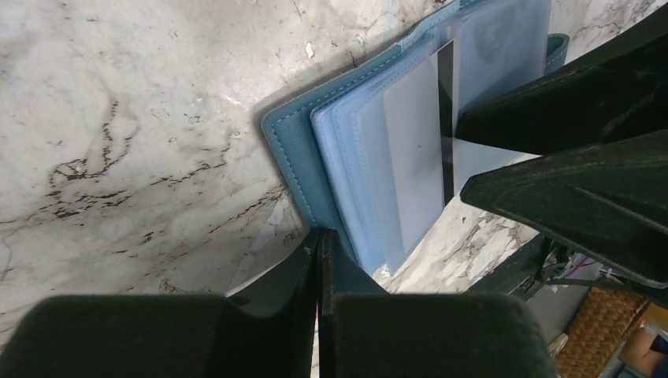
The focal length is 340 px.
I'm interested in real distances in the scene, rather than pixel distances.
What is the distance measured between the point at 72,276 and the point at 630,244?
192 millimetres

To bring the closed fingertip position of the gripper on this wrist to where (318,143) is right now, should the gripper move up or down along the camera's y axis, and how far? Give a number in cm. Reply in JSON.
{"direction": "up", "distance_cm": 3.5}

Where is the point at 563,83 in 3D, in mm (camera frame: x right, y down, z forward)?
(96, -47, 144)

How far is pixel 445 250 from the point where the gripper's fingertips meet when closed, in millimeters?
124

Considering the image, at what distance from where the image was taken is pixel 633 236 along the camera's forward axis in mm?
127

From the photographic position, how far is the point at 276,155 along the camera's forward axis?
0.387 ft

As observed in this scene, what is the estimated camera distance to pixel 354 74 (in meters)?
0.117

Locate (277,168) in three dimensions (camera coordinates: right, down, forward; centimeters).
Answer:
(-2.2, -0.9, 12.5)

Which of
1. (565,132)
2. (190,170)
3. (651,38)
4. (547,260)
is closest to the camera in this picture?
(190,170)

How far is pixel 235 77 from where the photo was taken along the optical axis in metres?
0.102

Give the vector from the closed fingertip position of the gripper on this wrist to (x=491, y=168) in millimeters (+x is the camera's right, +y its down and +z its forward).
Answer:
(98, -33, 51)

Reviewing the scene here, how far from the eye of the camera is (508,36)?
159 millimetres

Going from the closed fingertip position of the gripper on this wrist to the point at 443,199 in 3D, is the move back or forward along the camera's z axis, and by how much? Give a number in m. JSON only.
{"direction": "forward", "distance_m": 0.032}

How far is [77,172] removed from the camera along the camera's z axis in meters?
0.089

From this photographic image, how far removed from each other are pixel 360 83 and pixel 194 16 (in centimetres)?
5.3

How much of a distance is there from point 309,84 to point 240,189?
4.4 centimetres

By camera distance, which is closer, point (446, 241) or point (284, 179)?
point (284, 179)

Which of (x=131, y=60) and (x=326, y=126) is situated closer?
(x=131, y=60)

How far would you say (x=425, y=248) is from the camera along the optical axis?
219 millimetres

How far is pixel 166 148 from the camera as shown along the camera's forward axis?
0.326 ft

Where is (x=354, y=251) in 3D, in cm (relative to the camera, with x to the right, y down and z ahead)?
(0.8, 2.6, 15.3)

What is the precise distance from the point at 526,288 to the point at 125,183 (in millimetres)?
431

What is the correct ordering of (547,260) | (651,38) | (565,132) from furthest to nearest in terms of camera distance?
(547,260)
(565,132)
(651,38)

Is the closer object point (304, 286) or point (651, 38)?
point (304, 286)

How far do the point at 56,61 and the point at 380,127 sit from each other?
95 millimetres

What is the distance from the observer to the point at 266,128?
0.363 feet

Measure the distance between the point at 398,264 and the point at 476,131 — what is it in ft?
0.251
